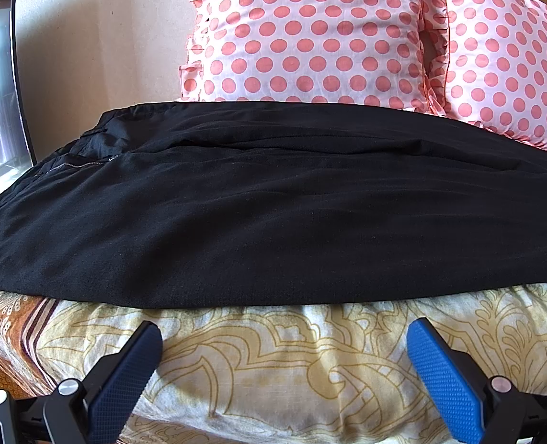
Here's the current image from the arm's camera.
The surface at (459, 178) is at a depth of 23 centimeters.
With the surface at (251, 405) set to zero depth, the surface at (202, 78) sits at 44 centimeters.
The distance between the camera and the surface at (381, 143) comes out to 27 centimeters.
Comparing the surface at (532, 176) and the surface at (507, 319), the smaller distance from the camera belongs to the surface at (507, 319).
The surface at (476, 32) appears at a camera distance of 36 centimeters.
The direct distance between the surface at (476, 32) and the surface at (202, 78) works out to 54 centimeters.
